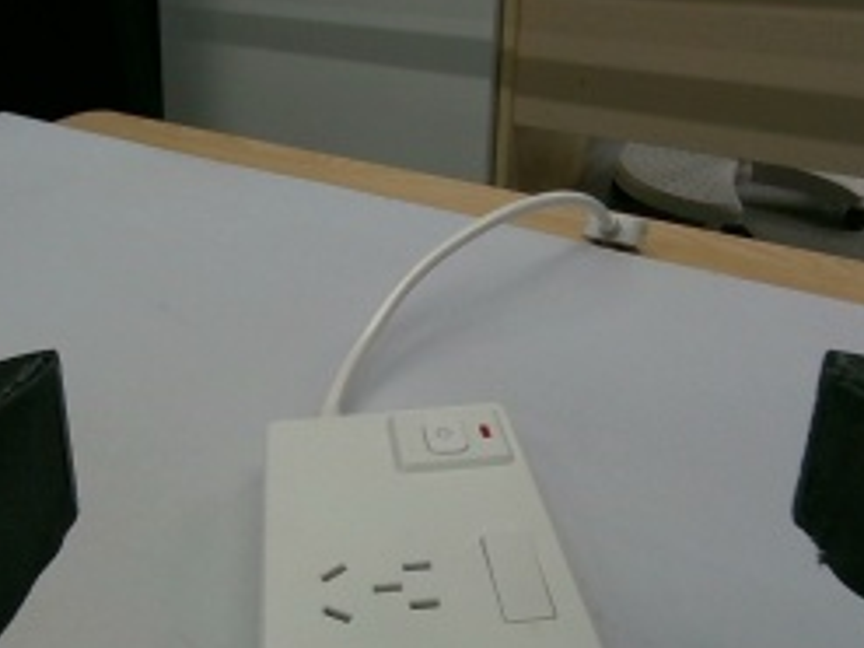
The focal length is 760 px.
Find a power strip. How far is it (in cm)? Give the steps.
Location: (432, 646)
Endpoints: (267, 576), (568, 576)
Span in the image = 568 - 267 = 301 px
True span ≈ 8.2 cm
Depth = focal length * true span / span in the image = 760 * 8.2 / 301 = 20.7 cm
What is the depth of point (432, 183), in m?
0.537
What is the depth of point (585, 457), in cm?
28.1
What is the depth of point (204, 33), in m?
1.806
